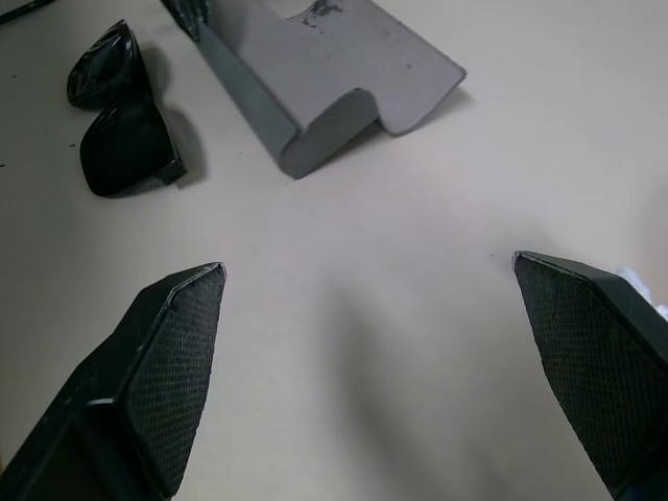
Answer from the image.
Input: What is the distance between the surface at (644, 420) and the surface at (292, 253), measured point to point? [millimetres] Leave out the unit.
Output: 152
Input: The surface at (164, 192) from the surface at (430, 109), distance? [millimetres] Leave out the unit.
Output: 160
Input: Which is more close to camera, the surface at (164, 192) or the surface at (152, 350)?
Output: surface at (152, 350)
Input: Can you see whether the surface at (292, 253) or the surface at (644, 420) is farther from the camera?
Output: surface at (292, 253)
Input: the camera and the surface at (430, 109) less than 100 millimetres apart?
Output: No.
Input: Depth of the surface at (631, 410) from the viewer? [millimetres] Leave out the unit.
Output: 62
